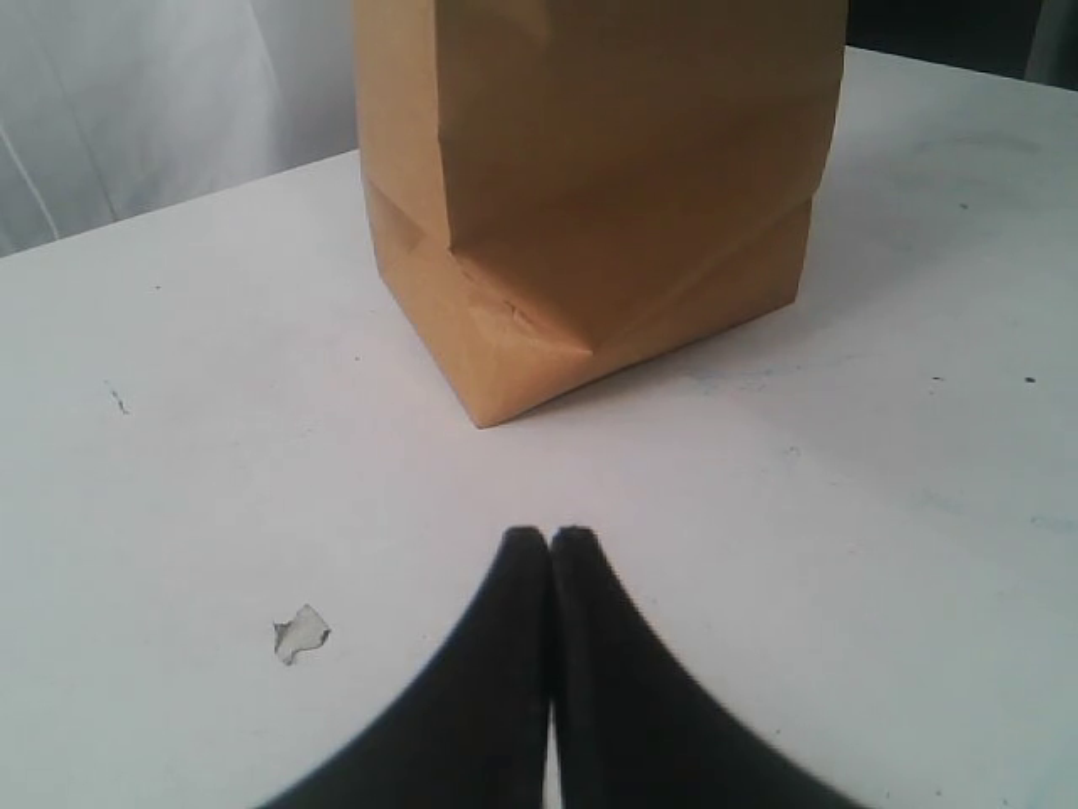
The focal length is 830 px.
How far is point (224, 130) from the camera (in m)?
0.78
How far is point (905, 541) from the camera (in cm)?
33.5
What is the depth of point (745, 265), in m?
0.46
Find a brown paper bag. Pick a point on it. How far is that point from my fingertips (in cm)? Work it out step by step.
Where the fingertips would meet: pixel (547, 588), depth ~ 12.0 cm
Brown paper bag: pixel (593, 169), depth ~ 34.5 cm
Forward = object depth - fingertip depth = 34.5 - 12.0 = 22.5 cm
Right of the fingertips ~ 2.2 cm
Down from the fingertips ~ -11.4 cm
Distance = sqrt(forward**2 + right**2 + down**2) = sqrt(22.5**2 + 2.2**2 + (-11.4)**2) = 25.3 cm
